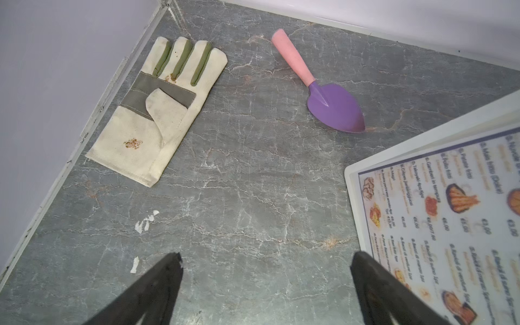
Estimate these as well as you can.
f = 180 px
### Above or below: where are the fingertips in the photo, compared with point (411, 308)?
above

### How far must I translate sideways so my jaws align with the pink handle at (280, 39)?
right by 3.1 cm

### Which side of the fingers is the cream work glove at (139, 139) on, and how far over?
left by 20.3 cm

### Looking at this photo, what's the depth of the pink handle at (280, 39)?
30.9 cm

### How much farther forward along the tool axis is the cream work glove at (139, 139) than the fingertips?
22.3 cm

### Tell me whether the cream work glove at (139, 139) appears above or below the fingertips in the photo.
above

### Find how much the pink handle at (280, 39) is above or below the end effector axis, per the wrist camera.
up by 11.8 cm

